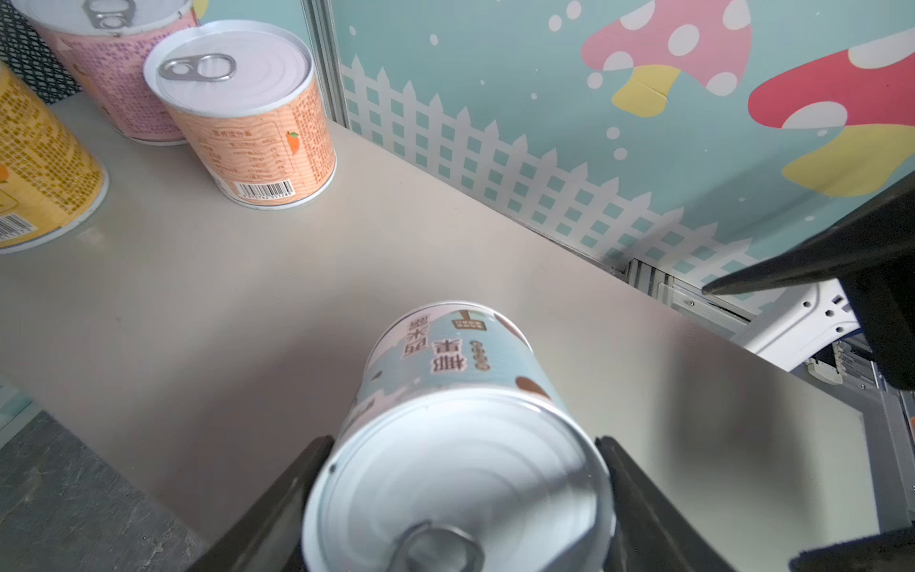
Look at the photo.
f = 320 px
A string stretched from the silver-white pull-tab lid @ [106, 20] to the orange can @ [230, 72] would measure 2.8 inches.
For the orange can @ [230, 72], the width is 2.9 inches.
